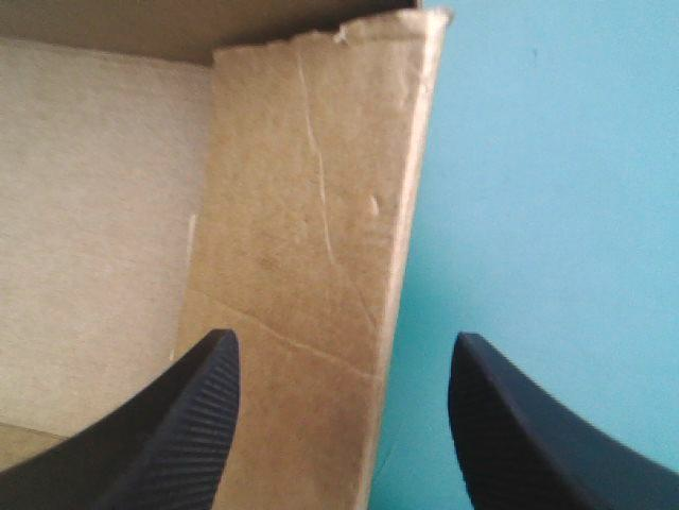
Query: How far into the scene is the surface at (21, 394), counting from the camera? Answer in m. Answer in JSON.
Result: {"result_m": 0.25}
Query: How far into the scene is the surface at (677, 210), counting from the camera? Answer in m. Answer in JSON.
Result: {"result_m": 0.22}
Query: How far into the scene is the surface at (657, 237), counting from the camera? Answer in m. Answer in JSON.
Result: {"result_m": 0.23}
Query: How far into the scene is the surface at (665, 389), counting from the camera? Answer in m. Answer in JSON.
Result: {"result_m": 0.23}
